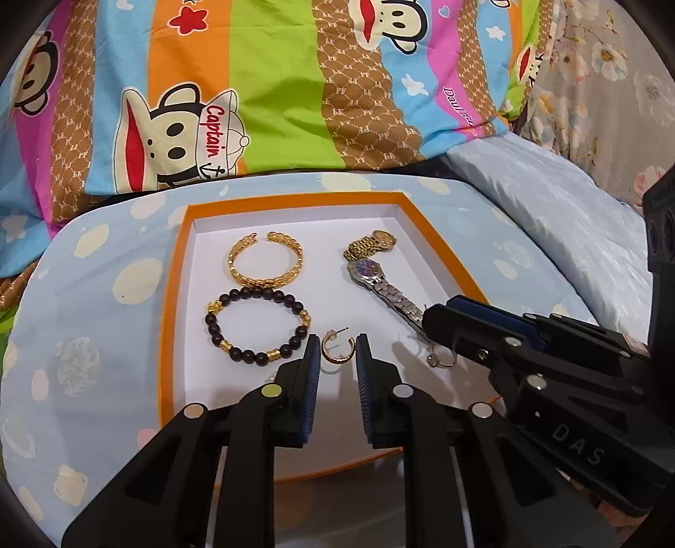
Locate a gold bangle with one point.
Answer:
(265, 261)

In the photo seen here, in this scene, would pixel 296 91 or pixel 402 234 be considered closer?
pixel 402 234

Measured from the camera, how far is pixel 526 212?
291 mm

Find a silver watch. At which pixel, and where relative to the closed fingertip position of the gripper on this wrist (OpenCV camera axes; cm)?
(379, 282), offset (3.2, -2.8, 6.3)

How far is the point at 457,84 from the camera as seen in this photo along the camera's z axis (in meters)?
0.46

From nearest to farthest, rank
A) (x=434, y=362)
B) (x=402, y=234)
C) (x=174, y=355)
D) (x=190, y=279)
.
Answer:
(x=174, y=355), (x=434, y=362), (x=190, y=279), (x=402, y=234)

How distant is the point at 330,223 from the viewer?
240 mm

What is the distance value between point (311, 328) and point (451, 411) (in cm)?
11.0

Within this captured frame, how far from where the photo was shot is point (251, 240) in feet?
0.68

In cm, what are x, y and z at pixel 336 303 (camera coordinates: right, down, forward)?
(-0.1, 2.1, 18.3)

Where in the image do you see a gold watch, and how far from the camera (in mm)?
(371, 244), 216 mm

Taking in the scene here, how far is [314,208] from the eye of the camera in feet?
0.76

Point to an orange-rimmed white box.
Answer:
[168, 295]

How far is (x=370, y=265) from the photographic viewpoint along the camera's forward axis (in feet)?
0.66

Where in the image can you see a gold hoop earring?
(336, 353)

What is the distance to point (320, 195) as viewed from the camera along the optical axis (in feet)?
0.74

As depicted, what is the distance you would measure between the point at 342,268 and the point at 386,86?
387mm

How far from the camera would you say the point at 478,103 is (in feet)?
1.58

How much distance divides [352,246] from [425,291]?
0.07 m

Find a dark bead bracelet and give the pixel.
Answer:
(257, 326)

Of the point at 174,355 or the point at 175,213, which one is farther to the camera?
the point at 175,213

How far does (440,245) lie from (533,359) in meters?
0.15

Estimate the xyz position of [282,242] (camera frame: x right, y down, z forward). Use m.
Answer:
(-0.046, -0.026, 0.212)
